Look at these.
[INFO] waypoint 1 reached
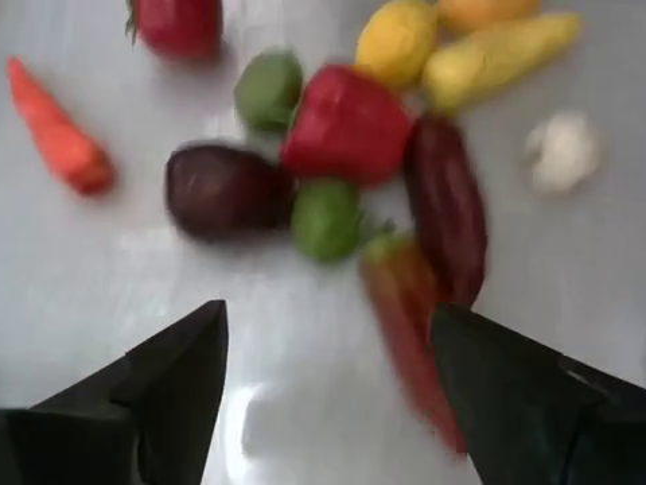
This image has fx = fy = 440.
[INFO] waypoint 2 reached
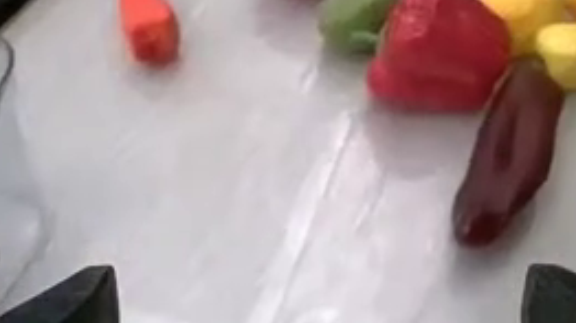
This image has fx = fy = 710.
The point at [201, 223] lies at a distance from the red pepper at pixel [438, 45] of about 16.2 centimetres.
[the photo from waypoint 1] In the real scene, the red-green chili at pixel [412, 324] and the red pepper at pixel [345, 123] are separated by 11.8 centimetres, point to point.
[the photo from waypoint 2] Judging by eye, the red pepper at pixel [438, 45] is 39.5 centimetres from the camera.
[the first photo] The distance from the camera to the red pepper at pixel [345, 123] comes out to 25.0 centimetres.
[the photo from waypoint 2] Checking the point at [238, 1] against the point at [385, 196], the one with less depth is the point at [385, 196].
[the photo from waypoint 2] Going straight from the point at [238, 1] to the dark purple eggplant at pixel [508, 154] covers 24.9 centimetres.
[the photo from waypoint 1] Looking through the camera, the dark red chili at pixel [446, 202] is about 26.1 centimetres away.
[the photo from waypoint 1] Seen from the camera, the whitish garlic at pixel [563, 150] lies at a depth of 27.0 centimetres.
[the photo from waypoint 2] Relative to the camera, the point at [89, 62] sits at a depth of 48.6 centimetres.
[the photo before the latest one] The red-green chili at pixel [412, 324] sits 24.0 centimetres from the camera.
